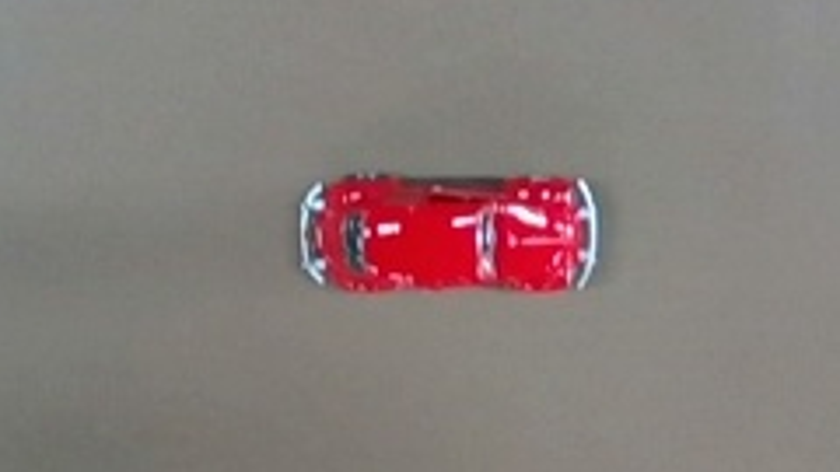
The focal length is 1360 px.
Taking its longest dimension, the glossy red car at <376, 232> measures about 11.9 cm.
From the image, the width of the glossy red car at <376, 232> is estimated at 4.3 cm.
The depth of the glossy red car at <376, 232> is 53.2 cm.
